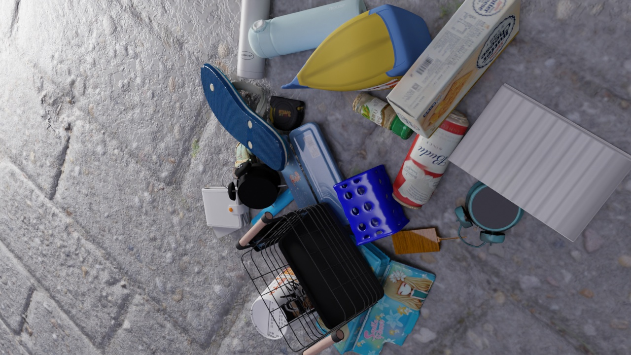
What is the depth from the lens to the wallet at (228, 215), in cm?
100.0
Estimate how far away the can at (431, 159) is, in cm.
74.0
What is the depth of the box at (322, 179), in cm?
86.4
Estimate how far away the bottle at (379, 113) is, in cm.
77.3
